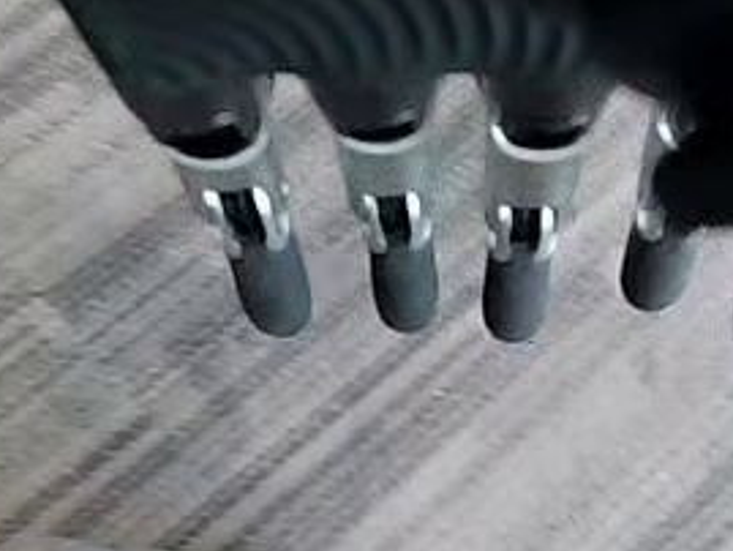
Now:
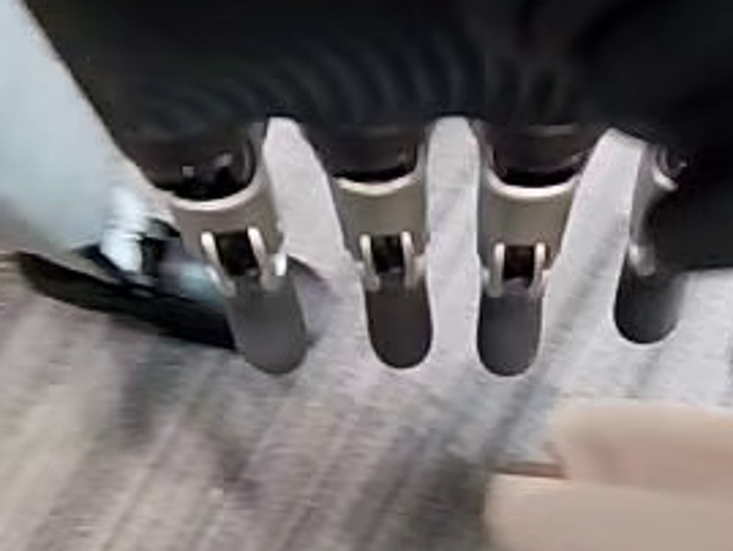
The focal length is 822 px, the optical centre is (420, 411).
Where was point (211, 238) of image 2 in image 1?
on the gripper
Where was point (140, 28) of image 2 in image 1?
on the gripper
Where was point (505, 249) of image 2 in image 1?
on the gripper
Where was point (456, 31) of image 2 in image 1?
on the gripper
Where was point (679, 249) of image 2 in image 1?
on the gripper
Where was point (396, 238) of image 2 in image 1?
on the gripper
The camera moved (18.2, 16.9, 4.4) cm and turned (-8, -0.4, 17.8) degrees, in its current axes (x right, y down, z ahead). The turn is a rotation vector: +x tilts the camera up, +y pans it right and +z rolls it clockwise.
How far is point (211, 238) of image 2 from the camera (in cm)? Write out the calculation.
In image 1: it moves with the camera, so can't triangulate
Estimated depth ≈ 14.1 cm
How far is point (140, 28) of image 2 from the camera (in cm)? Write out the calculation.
In image 1: it moves with the camera, so can't triangulate
Estimated depth ≈ 7.7 cm
